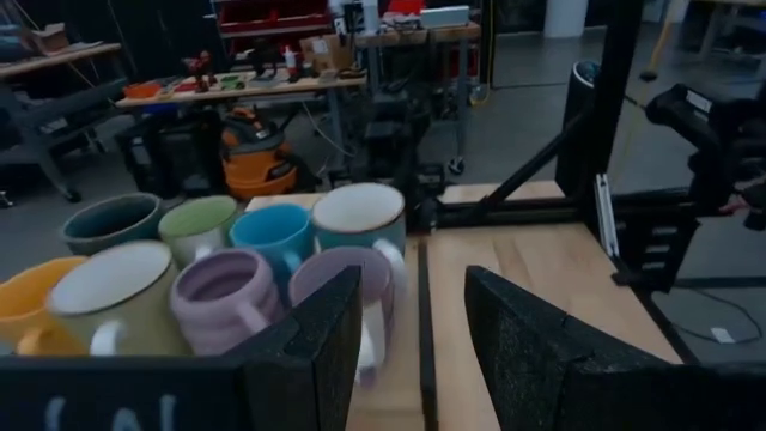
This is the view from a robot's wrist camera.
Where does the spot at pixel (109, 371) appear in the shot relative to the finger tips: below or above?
below
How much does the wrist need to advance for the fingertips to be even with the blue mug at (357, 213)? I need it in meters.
0.268 meters
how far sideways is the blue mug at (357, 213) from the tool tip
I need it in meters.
left: 0.040 meters
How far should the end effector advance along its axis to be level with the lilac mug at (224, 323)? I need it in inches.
6.7 inches
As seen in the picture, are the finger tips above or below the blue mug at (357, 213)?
below
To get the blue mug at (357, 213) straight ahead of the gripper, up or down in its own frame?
down
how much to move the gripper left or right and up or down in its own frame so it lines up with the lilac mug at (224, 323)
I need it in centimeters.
left: 14.3 centimeters, down: 13.2 centimeters
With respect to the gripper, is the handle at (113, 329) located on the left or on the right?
left
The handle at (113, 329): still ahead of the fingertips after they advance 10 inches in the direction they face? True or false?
false
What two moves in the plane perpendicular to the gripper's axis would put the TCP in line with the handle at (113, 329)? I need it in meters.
left: 0.222 meters, down: 0.126 meters
